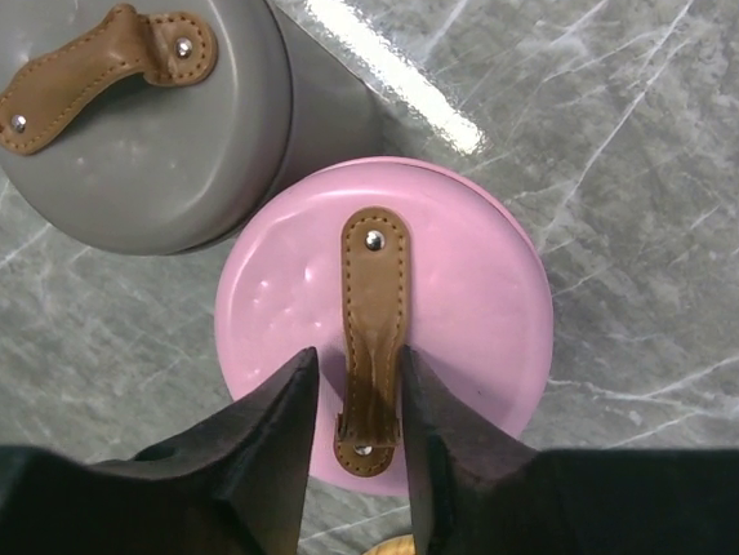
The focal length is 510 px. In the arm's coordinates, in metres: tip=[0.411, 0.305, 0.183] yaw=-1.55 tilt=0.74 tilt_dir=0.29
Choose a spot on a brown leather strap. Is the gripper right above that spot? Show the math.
Brown leather strap: pixel (169, 48)
Where the gripper would land: (357, 360)
Error right in the image ≈ -0.054 m
Error up in the image ≈ 0.089 m
Image right, in the arm's axes = (cos(yaw), sin(yaw)) = (cos(-1.55), sin(-1.55)) = (0.021, -1.000)
Image up, in the arm's axes = (-sin(yaw), cos(yaw)) = (1.000, 0.021)
Move = error right × image right + error up × image up = -0.054 × (0.021, -1.000) + 0.089 × (1.000, 0.021) = (0.088, 0.056) m
New position = tip + move = (0.411, 0.305) + (0.088, 0.056) = (0.499, 0.361) m
Distance to move = √(0.088² + 0.056²) = 0.104 m
Lined up (within 0.02 m)? 0.104 ≥ 0.02, so no
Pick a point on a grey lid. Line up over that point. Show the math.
Grey lid: pixel (157, 171)
Where the gripper would land: (357, 360)
Error right in the image ≈ -0.065 m
Error up in the image ≈ 0.056 m
Image right, in the arm's axes = (cos(yaw), sin(yaw)) = (cos(-1.55), sin(-1.55)) = (0.021, -1.000)
Image up, in the arm's axes = (-sin(yaw), cos(yaw)) = (1.000, 0.021)
Move = error right × image right + error up × image up = -0.065 × (0.021, -1.000) + 0.056 × (1.000, 0.021) = (0.055, 0.066) m
New position = tip + move = (0.411, 0.305) + (0.055, 0.066) = (0.466, 0.371) m
Distance to move = √(0.055² + 0.066²) = 0.086 m
Already lined up (within 0.02 m)? 0.086 ≥ 0.02, so no
